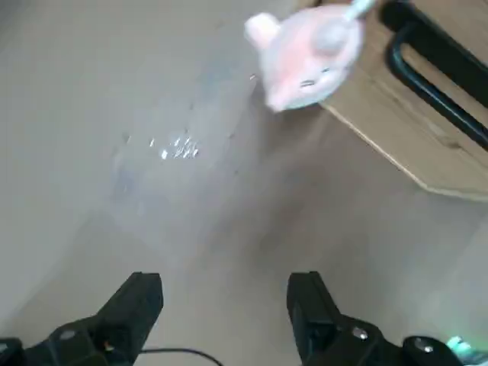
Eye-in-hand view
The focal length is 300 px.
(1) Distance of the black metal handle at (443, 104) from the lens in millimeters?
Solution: 213
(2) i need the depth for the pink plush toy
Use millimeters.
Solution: 218
